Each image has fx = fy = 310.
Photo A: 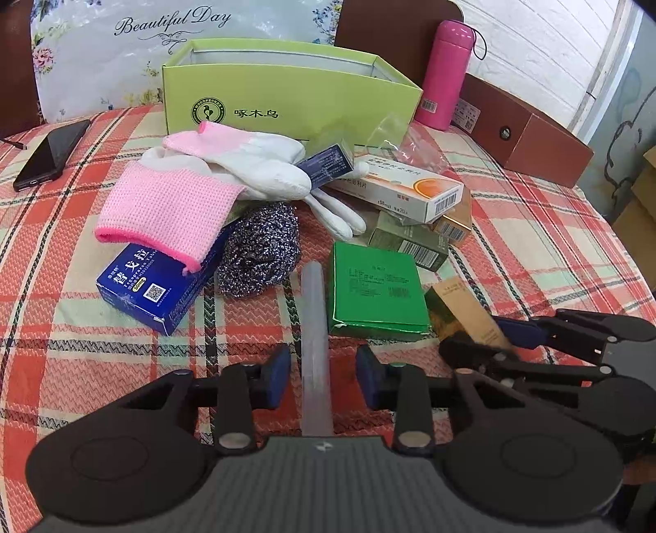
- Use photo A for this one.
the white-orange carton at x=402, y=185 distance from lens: 228 millimetres
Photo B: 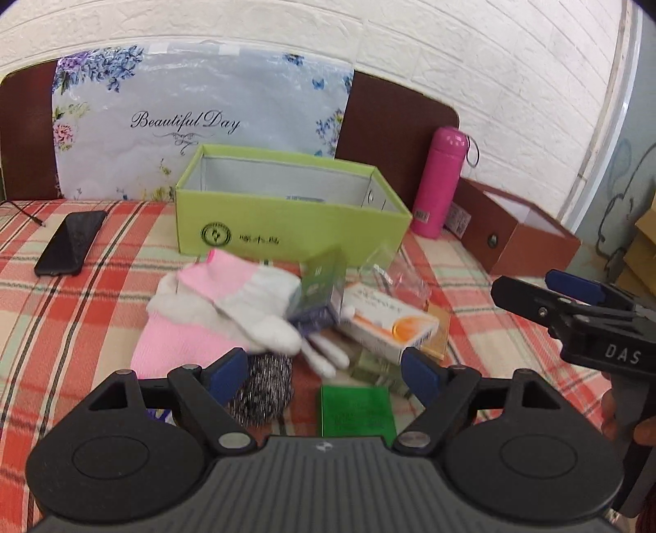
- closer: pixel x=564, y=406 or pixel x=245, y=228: Pixel x=564, y=406
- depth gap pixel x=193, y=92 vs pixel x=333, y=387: 115 millimetres
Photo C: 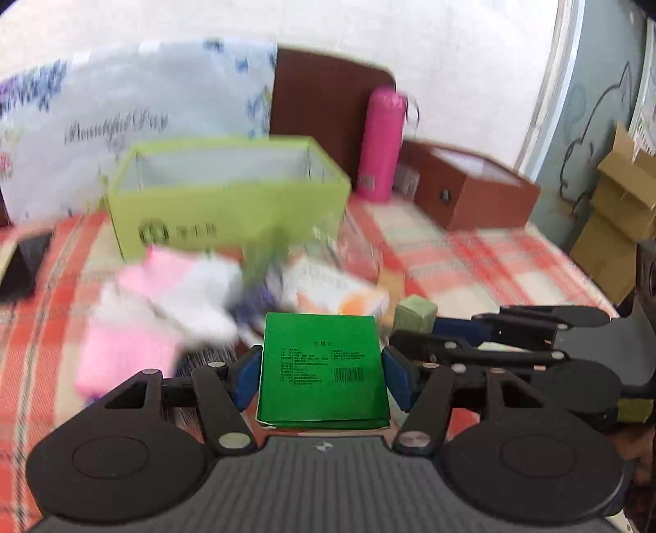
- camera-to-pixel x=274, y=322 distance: 155 millimetres
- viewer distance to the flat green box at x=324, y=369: 138 millimetres
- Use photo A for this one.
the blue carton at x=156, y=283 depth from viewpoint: 153 millimetres
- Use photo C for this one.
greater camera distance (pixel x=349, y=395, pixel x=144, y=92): Pixel x=144, y=92
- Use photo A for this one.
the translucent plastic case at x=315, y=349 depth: 146 millimetres
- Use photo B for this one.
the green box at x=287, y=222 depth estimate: 335 millimetres
